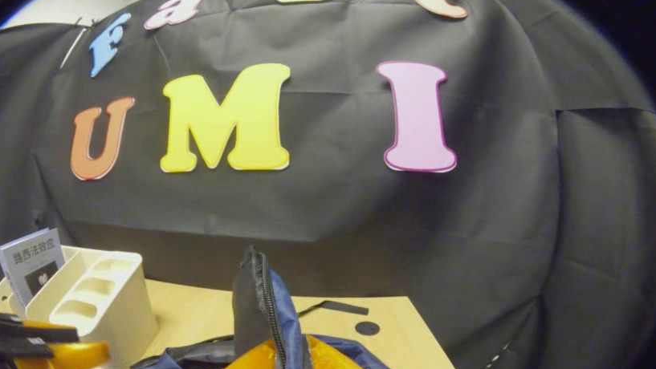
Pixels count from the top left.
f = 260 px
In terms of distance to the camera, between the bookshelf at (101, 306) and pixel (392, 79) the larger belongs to pixel (392, 79).
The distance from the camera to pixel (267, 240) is 58 cm.
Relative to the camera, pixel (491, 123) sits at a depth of 55 cm.
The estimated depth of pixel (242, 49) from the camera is 60 cm.
